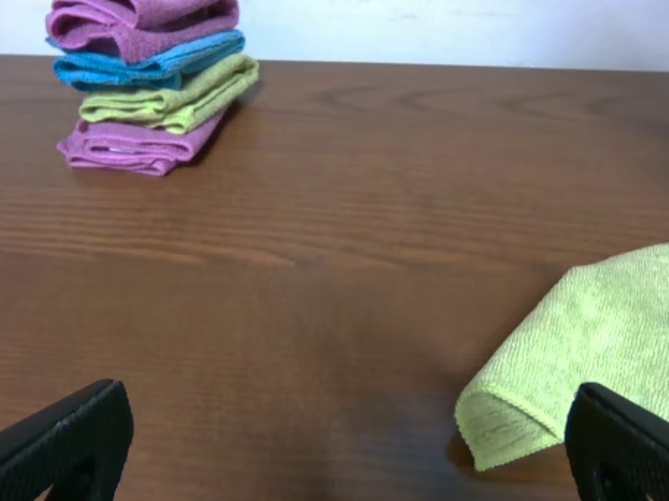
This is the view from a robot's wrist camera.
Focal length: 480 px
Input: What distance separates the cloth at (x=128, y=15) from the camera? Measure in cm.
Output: 36.3 centimeters
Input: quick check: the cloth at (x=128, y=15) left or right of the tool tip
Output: Left
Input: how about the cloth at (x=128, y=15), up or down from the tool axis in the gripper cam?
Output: Up
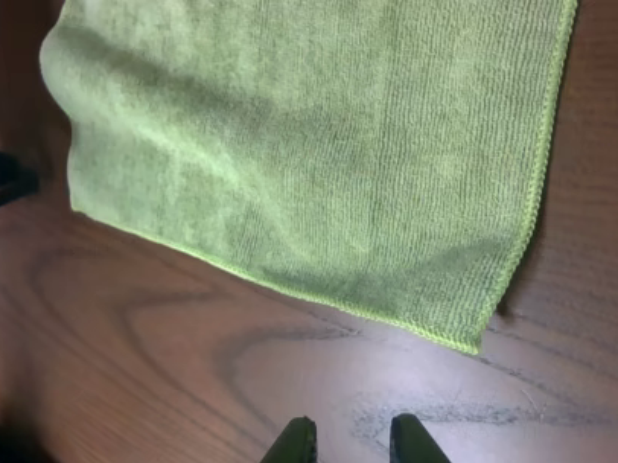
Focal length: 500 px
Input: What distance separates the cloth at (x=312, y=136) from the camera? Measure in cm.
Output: 22.9 centimeters
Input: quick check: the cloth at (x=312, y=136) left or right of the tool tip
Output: Left
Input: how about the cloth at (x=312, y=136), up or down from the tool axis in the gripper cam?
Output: Up
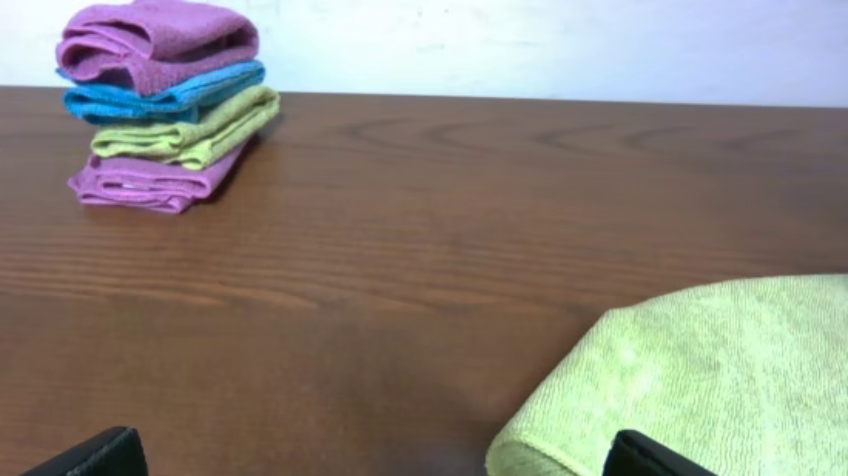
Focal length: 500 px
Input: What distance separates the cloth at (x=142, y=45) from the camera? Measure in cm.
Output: 36.3 centimeters
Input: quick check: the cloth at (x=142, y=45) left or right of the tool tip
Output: Left
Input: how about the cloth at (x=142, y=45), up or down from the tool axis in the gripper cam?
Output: Up
